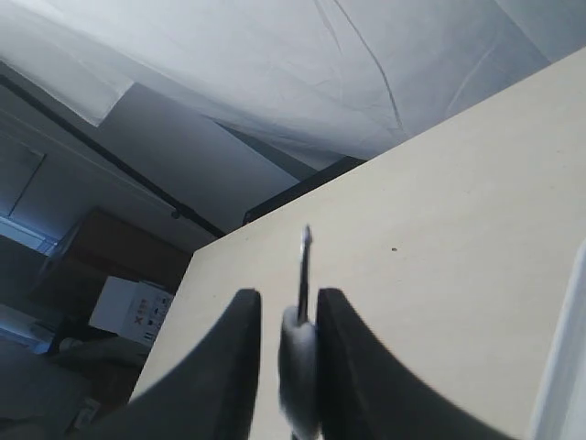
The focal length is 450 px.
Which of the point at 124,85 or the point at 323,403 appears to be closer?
the point at 323,403

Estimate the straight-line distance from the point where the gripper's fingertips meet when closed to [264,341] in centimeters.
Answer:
56.6

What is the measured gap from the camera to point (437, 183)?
1.787ft

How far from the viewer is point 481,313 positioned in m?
0.399

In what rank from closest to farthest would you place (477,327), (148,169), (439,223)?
1. (477,327)
2. (439,223)
3. (148,169)

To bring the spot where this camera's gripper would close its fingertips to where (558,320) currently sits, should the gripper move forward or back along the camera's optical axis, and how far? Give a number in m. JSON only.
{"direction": "forward", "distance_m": 0.223}

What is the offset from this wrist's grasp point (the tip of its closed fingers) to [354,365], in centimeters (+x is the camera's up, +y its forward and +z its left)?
(0.3, -4.0, -1.2)

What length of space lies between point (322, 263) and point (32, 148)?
5.320 ft

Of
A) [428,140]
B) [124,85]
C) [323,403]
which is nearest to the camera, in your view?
[323,403]

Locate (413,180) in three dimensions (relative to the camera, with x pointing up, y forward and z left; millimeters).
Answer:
(28, 588, -159)

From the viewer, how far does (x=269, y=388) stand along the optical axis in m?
0.583

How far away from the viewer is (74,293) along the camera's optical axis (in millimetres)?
2146

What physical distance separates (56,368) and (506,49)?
209.6 centimetres

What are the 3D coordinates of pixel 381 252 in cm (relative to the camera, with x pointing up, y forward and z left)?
(-6.3, 55.6, -11.1)

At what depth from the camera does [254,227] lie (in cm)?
94.2

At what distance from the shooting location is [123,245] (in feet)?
6.915

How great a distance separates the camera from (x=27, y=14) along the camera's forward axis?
2.880ft

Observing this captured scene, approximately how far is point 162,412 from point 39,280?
2.524 metres

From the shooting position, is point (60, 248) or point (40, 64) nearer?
point (40, 64)

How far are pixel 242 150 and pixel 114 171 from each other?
27.75 inches

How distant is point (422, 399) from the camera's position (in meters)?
0.070

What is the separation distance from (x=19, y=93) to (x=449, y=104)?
35.44 inches

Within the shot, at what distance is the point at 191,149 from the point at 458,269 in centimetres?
112.9

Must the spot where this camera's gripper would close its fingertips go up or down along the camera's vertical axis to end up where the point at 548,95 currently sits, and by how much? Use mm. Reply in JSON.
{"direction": "up", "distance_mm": 143}

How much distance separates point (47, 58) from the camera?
1.012 metres

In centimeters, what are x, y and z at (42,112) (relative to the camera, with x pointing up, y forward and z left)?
(20.2, 103.0, 56.3)

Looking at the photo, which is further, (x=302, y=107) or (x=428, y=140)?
(x=302, y=107)
